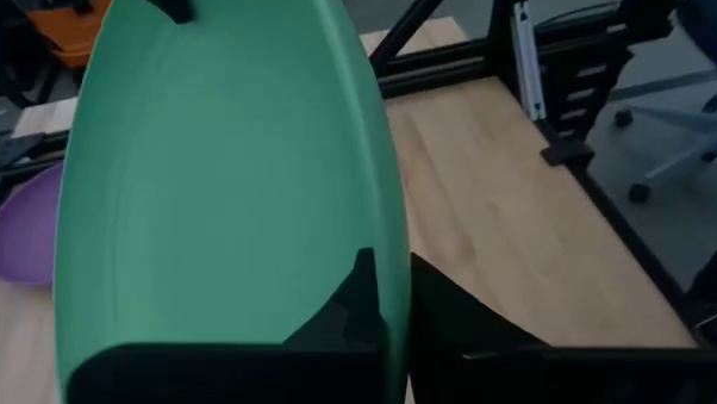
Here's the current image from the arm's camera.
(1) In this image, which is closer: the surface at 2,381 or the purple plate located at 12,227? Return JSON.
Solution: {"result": "surface at 2,381"}
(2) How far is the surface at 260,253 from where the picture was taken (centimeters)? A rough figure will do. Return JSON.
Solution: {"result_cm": 15}
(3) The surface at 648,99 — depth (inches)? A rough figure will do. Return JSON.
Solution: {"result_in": 70}
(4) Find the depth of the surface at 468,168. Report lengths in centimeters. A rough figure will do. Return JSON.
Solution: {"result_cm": 48}
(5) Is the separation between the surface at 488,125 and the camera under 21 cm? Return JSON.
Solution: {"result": false}
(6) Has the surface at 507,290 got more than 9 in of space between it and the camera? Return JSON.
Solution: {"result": true}
